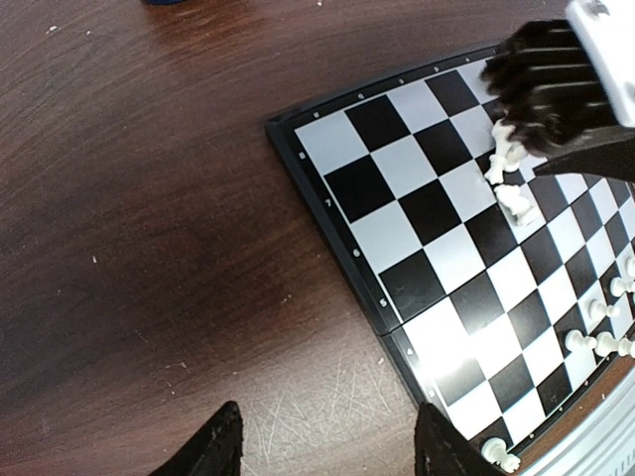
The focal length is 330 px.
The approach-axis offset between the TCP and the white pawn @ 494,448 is 41 mm.
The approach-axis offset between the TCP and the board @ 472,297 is 97 mm.
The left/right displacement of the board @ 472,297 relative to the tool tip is 87 mm to the right.
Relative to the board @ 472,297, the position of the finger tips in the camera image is lower.
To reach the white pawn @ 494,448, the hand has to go right.
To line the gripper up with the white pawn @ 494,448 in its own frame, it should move 108 mm to the right and 104 mm down.
